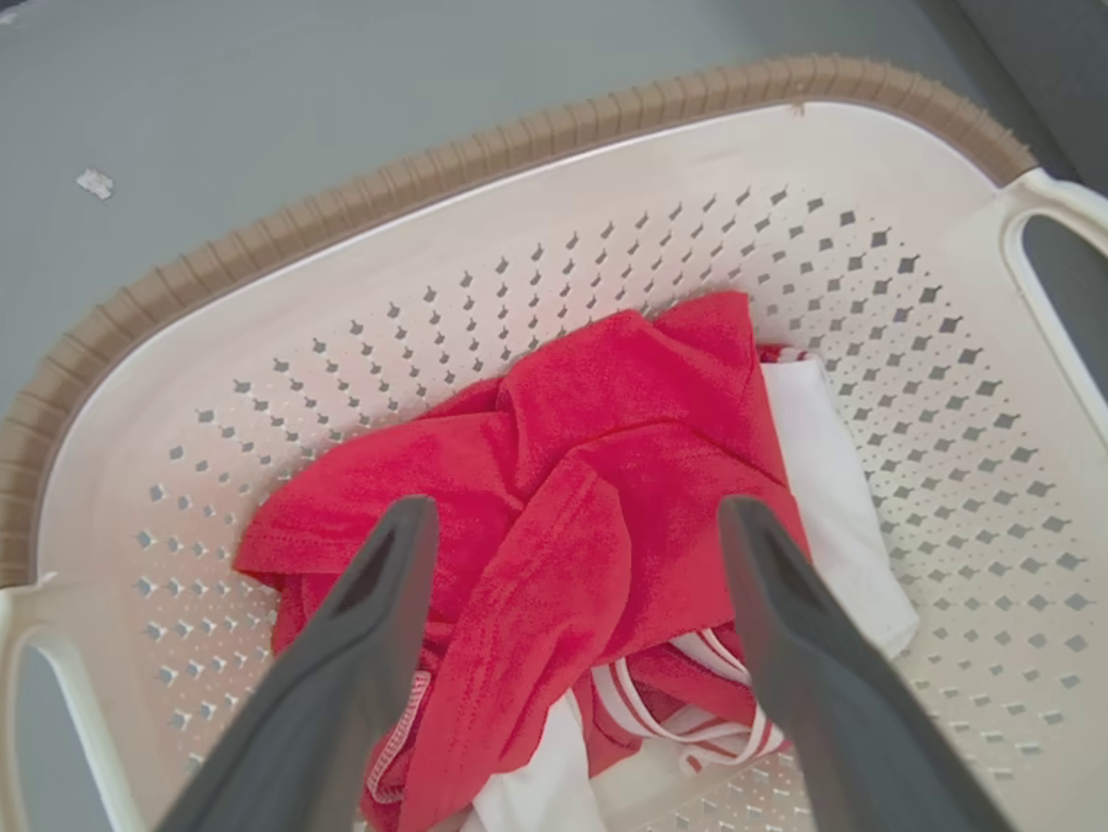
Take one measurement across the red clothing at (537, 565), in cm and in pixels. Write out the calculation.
True span ≈ 14.6 cm
Opposite edges: (474, 386), (608, 766)
Apparent span = √((608 - 474)² + (766 - 386)²) = 403 px
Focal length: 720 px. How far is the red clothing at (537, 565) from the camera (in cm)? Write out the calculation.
Distance = focal length · true span / apparent span = 720 · 14.6 / 403 = 26.1 cm
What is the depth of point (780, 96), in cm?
19.7
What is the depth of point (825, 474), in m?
0.286
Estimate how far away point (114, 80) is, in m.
0.313
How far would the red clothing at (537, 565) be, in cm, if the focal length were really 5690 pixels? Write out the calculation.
Distance = focal length · true span / apparent span = 5690 · 14.6 / 403 = 206.1 cm
